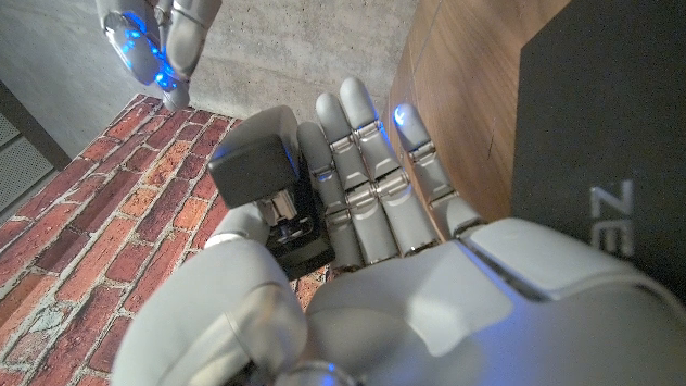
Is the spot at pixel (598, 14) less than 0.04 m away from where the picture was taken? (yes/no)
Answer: no
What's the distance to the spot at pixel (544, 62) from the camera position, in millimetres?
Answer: 110
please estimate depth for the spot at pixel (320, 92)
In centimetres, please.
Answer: 84.9
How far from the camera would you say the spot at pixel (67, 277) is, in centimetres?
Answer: 49.4
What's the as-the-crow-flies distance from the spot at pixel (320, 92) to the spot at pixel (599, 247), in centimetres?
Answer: 85.8
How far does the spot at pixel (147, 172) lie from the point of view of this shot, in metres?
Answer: 0.685
